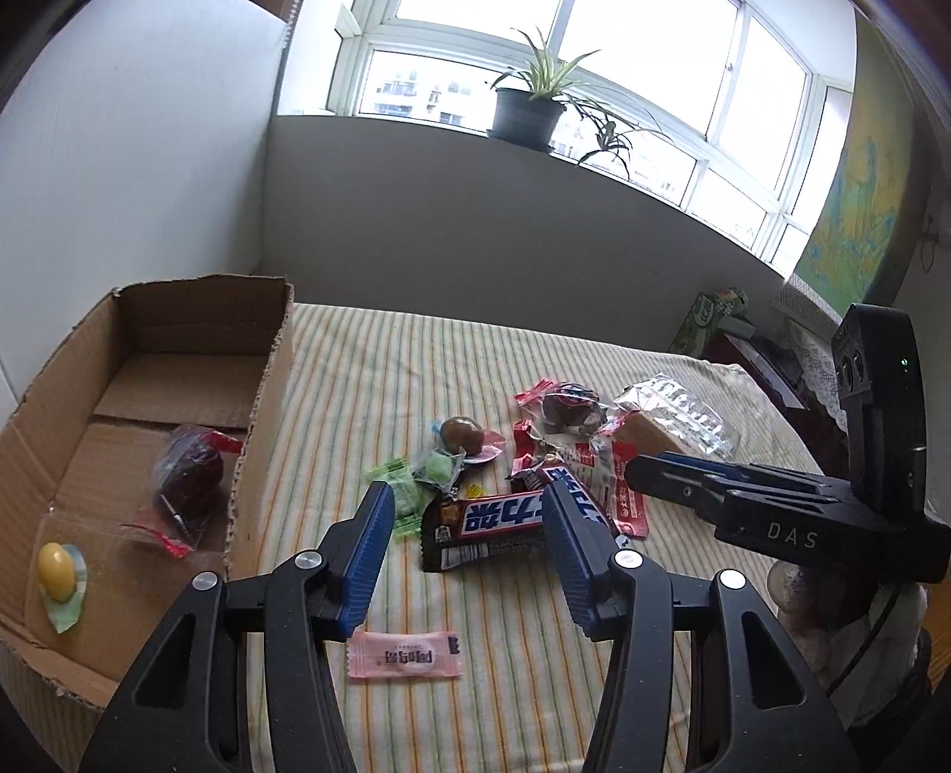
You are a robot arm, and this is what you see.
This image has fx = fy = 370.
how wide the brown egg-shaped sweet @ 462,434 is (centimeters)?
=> 3 cm.
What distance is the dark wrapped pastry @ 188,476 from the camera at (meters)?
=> 0.13 m.
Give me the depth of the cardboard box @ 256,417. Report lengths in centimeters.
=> 13 cm.
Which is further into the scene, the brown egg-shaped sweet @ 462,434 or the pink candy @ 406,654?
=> The brown egg-shaped sweet.
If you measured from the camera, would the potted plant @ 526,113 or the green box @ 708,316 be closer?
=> The potted plant.
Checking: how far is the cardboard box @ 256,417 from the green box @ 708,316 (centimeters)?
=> 103 cm.
